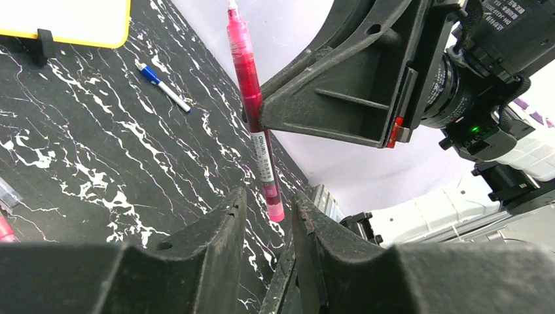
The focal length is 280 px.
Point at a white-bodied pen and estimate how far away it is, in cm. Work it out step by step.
Location: (149, 73)
Endpoints: (135, 60), (188, 112)
Size in the image = sqrt((188 - 135)**2 + (112 - 60)**2) = 74 px
Physical size ~ 12.2 cm
Distance from the camera = focal length * physical size / size in the image = 280 * 12.2 / 74 = 46.2 cm
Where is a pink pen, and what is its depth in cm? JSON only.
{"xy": [237, 32], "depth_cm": 12.6}
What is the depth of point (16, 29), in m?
0.30
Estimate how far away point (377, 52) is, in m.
0.17
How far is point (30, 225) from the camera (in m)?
0.24
